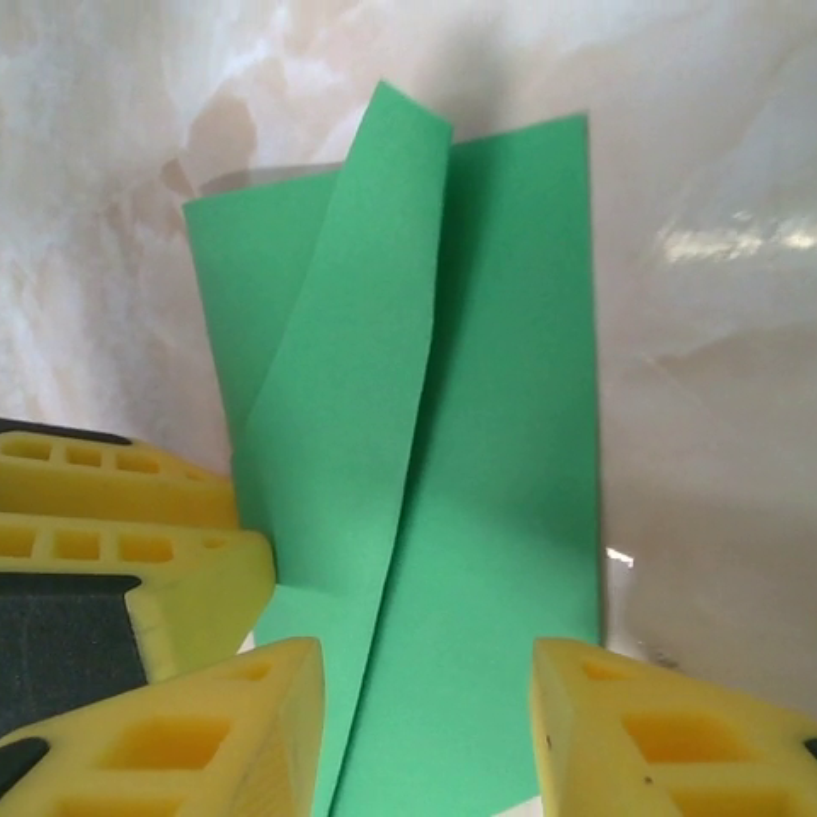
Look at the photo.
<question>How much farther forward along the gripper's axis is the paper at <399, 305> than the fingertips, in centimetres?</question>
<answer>Something like 3.5 cm.</answer>
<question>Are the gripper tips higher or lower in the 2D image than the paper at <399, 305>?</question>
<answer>The gripper tips are lower in the 2D image.</answer>
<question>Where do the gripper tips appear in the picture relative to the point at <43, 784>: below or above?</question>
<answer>The gripper tips appear above the point at <43, 784> in the picture.</answer>
